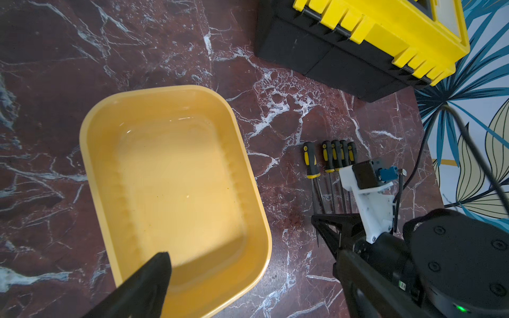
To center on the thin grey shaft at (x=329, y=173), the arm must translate right.
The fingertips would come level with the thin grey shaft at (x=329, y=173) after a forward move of 10.0 inches.
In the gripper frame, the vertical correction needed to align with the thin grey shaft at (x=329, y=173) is 4.2 inches down.
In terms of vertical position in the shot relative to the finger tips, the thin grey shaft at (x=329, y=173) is further up.
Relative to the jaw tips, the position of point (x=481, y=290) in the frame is lower.
